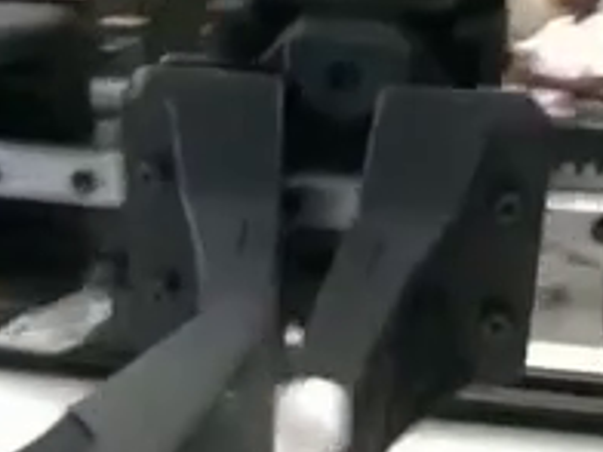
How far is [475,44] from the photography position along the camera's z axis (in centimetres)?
19.4

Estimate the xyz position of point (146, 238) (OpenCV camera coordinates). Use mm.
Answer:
(-26, 2, 173)

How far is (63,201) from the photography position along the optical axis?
0.195 m

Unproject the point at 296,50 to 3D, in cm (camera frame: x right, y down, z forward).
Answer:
(-0.1, -3.3, 18.7)

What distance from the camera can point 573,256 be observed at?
207 mm

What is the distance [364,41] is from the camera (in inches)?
7.35

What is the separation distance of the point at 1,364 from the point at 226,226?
0.526m

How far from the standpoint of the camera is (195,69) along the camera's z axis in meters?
0.176

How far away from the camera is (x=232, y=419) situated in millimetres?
83

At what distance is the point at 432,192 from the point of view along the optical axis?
0.163 m

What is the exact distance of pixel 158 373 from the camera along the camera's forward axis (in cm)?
8.4

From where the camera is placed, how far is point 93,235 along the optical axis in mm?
200

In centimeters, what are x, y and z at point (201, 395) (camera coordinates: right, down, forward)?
(-0.8, 1.3, 8.0)

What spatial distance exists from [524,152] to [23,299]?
11.3 centimetres

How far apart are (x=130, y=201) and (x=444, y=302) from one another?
2.23 inches
